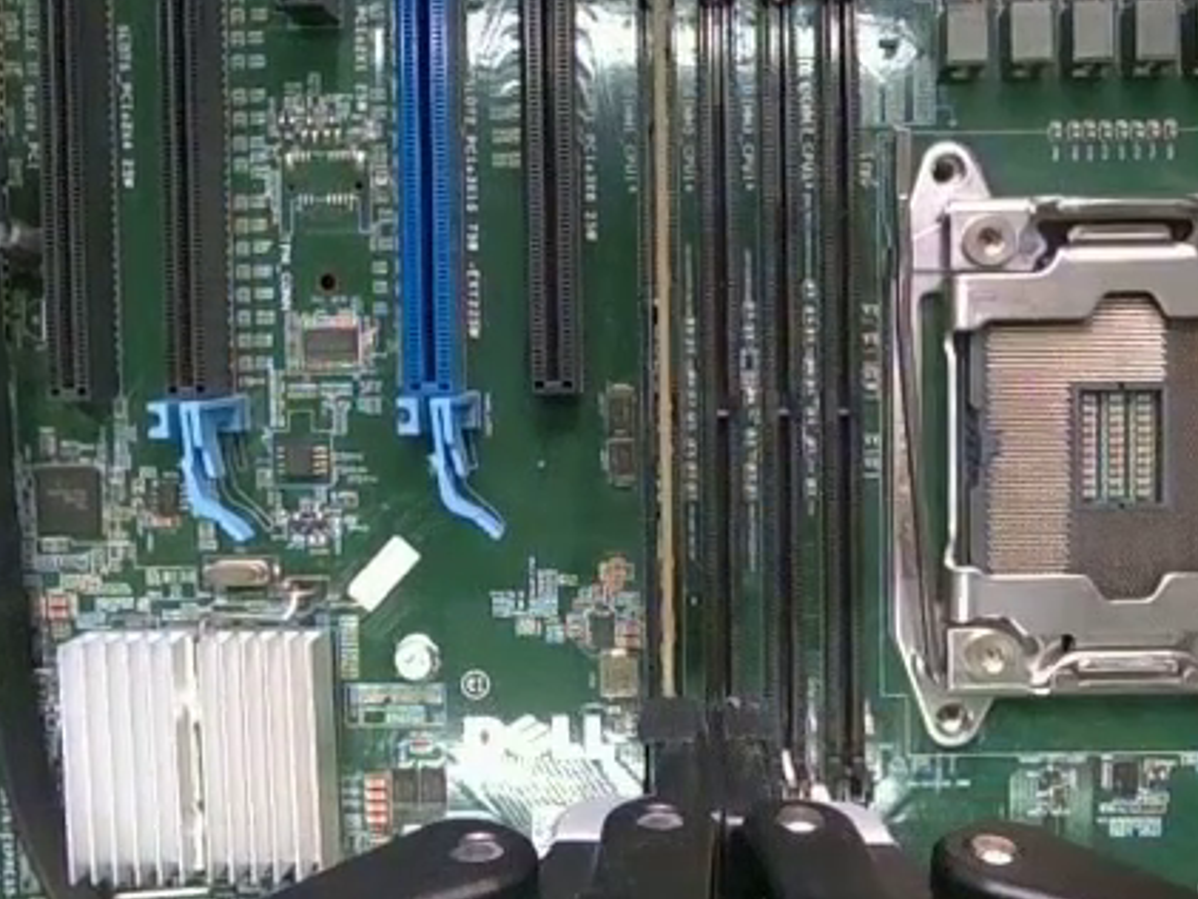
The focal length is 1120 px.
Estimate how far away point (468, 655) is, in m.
0.197
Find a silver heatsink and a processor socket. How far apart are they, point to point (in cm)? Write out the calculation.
Silver heatsink: at (197, 738), depth ≈ 19.1 cm
Processor socket: at (1114, 368), depth ≈ 19.0 cm
Offset in the image plane ≈ 16.9 cm
Depth offset = 19.1 - 19.0 = 0.1 cm
Distance = √(offset in the image plane² + depth offset²) = √(16.9² + 0.1²) = 16.9 cm
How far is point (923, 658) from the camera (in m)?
0.193
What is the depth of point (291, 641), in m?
0.190
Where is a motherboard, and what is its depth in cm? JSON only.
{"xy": [658, 183], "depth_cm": 19.3}
